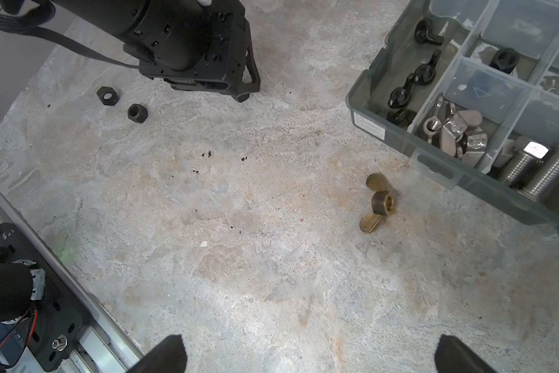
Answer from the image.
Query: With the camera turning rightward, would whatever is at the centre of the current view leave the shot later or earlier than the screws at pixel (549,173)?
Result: Earlier
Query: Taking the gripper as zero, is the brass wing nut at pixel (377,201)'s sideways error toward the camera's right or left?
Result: Right
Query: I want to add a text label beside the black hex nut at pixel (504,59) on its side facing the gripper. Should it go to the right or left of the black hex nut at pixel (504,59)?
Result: Left
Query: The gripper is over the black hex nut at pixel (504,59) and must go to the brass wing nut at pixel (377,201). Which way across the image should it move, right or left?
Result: Left
